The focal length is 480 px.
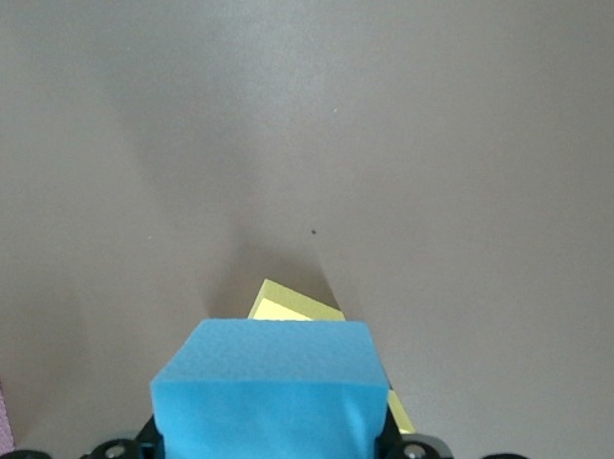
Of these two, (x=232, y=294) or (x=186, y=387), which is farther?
(x=232, y=294)

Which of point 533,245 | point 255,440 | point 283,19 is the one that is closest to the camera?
point 255,440

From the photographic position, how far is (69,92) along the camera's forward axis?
1.052ft

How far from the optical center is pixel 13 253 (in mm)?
328

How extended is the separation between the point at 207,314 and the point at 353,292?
105 mm

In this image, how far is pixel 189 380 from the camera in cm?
11.6

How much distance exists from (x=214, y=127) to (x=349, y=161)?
94mm

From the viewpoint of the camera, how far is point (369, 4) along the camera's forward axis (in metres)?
0.327

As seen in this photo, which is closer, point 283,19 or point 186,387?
point 186,387

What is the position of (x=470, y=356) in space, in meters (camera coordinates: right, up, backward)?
(0.122, -0.095, -0.356)

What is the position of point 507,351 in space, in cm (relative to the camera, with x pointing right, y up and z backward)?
(15.0, -9.2, -35.7)

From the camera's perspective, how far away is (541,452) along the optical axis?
367mm

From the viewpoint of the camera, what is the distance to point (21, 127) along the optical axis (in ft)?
1.053

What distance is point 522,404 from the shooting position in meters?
0.363

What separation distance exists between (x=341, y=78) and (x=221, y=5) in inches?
3.65

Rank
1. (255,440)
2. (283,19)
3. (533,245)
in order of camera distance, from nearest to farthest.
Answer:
(255,440) → (283,19) → (533,245)

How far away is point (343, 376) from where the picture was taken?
0.119 meters

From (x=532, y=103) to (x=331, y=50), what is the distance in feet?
0.479

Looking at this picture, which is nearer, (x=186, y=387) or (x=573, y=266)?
(x=186, y=387)

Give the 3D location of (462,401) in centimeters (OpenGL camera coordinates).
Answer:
(11.8, -13.0, -35.9)

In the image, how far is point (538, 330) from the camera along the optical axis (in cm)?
35.8

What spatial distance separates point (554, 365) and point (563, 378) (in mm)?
14

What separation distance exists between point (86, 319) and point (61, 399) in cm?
6.3
